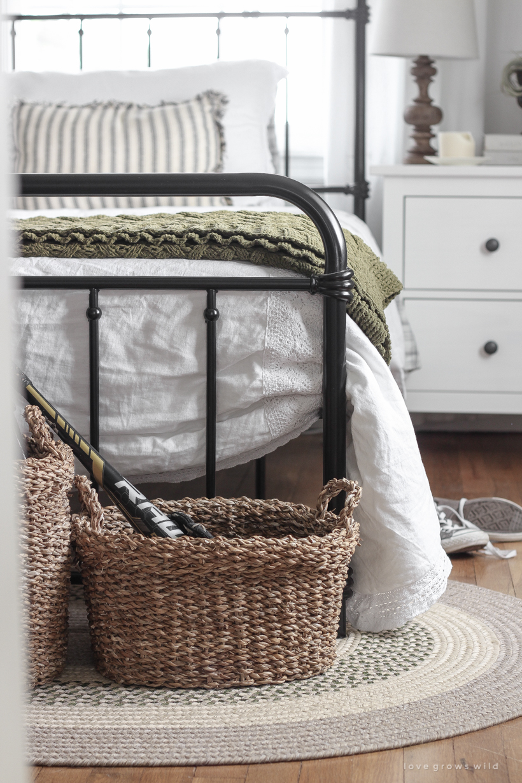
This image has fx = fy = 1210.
**How much distance separates the camera from the green knit blanket?**
roughly 2.10 meters

**How much distance separates the camera from the white pillow at (176, 88)?**
roughly 3.22 meters

**How much distance separates the camera from the woven seagrass basket at (216, 591)?**
roughly 1.91 meters

**How much distance separates the camera from the striped throw pillow at (119, 146)?**
roughly 3.08 meters

**How much distance separates the camera from point (376, 491)?**
roughly 2.03 meters

**How much distance separates the camera from point (407, 0)?**
roughly 3.16 meters

**Does point (192, 117) appear deeper in the image than point (186, 638)? Yes or no?**
yes

**Could you work out the distance between the green knit blanket at (221, 244) and the woven seagrass basket at (216, 591)?**
roughly 0.60 meters

